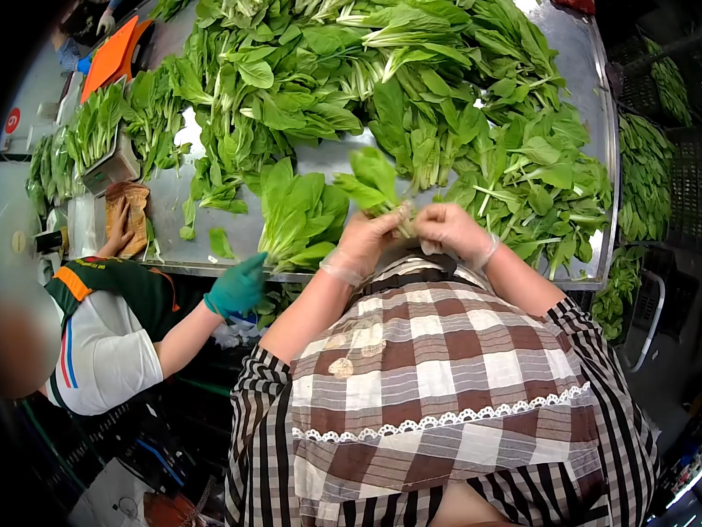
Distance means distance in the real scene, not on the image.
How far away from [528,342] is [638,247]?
942 mm

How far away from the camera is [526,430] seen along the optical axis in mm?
137

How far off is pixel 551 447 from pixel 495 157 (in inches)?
17.99

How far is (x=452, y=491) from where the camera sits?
12.0 centimetres

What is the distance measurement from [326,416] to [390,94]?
42.1 cm

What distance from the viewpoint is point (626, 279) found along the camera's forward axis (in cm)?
57.0

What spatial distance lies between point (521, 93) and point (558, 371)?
19.31 inches

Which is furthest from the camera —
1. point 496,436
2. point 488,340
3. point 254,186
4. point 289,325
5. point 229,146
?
point 254,186

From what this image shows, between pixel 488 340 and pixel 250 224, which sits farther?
pixel 250 224

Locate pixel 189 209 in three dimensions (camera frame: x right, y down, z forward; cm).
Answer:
(-38.9, -12.5, 54.6)

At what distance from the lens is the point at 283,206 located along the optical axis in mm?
483

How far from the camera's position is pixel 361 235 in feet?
1.220

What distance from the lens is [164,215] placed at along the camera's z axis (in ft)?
1.861

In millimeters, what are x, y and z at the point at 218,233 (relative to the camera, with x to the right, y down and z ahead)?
(-304, -67, 559)

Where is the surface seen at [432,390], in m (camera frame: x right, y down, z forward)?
(0.060, 0.097, 0.183)

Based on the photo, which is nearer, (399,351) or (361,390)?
(361,390)

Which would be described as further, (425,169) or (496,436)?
(425,169)

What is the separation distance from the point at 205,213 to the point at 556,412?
68.7cm

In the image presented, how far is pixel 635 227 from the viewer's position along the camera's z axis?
44.6 centimetres

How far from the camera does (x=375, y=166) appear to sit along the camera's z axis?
0.349m

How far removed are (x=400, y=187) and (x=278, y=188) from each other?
234mm

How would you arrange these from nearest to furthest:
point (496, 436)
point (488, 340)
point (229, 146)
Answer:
point (496, 436) < point (488, 340) < point (229, 146)

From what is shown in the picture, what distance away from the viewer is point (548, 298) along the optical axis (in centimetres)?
29.7
